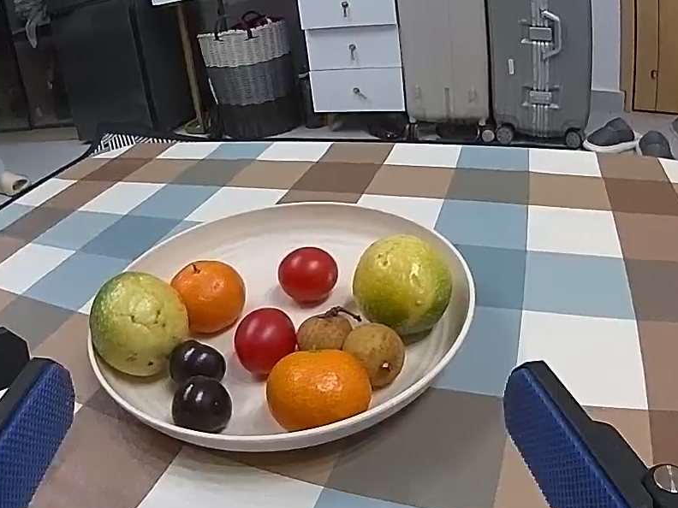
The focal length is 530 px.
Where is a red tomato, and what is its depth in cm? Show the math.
Location: (266, 334)
Endpoints: (240, 361), (288, 315)
Size in the image = sqrt((288 - 240)^2 + (361 - 315)^2) = 66 px
True size ≈ 3.0 cm
Depth = focal length * true size / size in the image = 530 * 3.0 / 66 = 24.1 cm
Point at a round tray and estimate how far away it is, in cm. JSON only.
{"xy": [252, 242], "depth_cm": 34.6}
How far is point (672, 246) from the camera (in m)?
0.278
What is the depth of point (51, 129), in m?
2.951
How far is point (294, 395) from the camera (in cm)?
19.0
